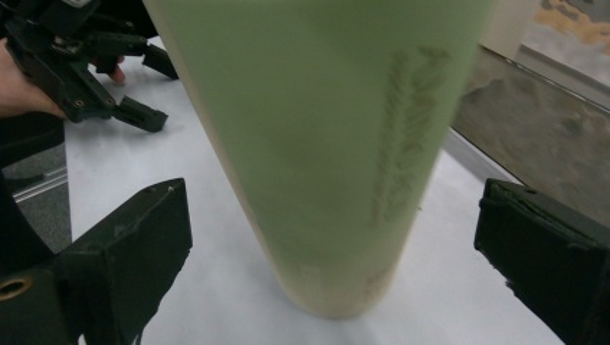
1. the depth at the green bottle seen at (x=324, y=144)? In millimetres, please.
68 mm
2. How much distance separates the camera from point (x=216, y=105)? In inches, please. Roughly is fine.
3 in
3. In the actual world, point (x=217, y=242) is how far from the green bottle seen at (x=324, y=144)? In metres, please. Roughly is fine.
0.17 m
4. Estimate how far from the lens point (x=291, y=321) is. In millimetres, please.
183 mm
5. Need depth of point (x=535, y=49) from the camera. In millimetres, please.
316 mm
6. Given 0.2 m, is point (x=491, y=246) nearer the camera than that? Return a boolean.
True
